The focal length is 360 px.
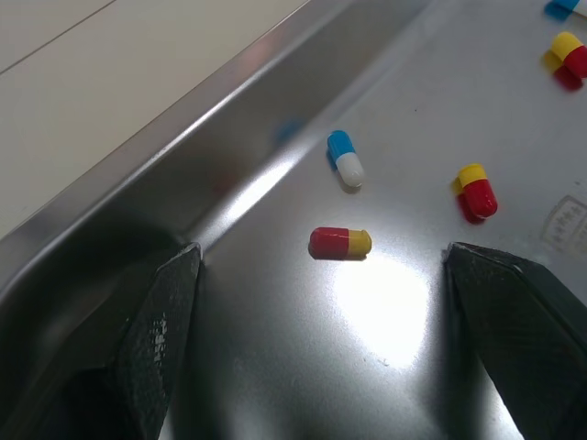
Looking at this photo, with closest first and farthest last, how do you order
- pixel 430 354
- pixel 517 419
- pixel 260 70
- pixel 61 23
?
pixel 517 419
pixel 430 354
pixel 260 70
pixel 61 23

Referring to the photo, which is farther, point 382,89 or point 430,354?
point 382,89

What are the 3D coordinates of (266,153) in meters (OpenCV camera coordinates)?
(-0.011, -0.022, 0.119)

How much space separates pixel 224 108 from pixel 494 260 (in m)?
0.083

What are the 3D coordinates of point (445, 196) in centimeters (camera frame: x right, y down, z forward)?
(4.7, -0.8, 11.6)

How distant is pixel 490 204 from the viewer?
0.103m

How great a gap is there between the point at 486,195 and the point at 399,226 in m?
0.026

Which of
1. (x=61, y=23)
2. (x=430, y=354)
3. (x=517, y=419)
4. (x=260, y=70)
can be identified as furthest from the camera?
(x=61, y=23)

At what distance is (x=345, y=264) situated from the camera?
10.5 centimetres

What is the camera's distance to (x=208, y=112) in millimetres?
104

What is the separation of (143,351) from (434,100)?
0.411 feet

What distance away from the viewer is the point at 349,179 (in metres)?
0.112

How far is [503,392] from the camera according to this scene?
0.245 ft

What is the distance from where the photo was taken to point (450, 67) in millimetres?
140

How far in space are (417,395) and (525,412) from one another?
1.04 inches

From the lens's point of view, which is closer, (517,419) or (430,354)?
(517,419)

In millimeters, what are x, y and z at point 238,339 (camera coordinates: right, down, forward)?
(-17, 32, 96)

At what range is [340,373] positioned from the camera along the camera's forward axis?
0.093 metres

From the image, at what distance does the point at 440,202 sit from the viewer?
4.54 inches

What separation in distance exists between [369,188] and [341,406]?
65mm

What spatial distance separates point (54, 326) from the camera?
0.080 m

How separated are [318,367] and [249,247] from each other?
0.039 metres

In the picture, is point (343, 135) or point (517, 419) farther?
point (343, 135)
